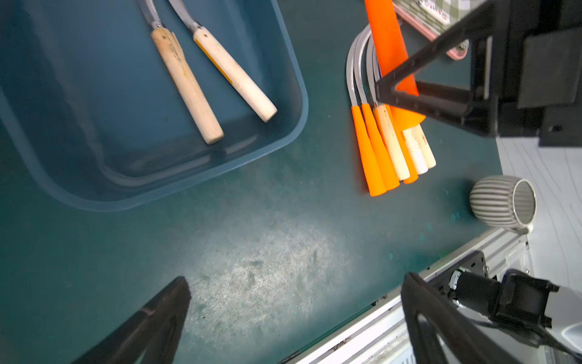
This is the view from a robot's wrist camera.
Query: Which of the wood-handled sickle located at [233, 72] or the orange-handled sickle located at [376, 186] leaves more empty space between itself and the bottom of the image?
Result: the wood-handled sickle
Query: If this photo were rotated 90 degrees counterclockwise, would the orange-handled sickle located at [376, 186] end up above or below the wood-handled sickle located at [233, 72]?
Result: above
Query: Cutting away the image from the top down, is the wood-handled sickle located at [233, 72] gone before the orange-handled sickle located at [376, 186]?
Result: yes
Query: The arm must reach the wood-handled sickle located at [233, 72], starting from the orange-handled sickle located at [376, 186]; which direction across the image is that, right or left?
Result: left
